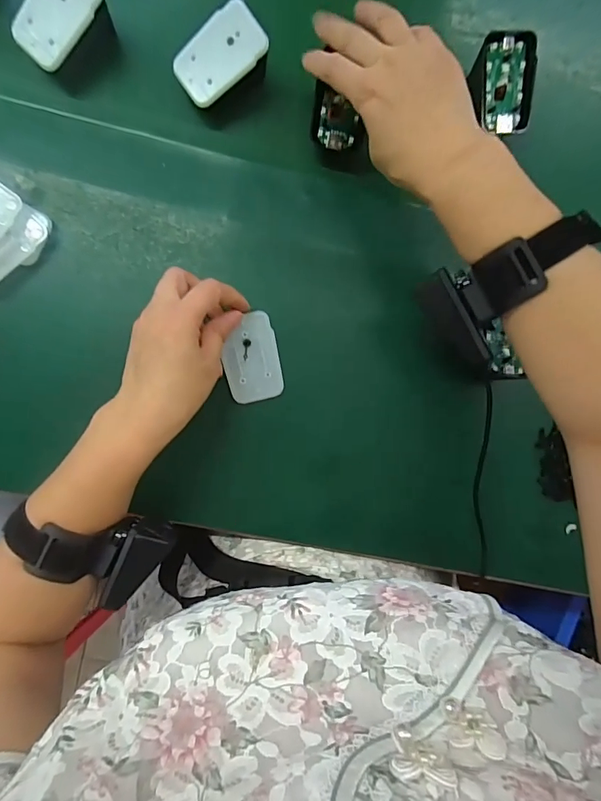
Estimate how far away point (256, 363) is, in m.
0.350
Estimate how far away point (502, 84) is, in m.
0.347
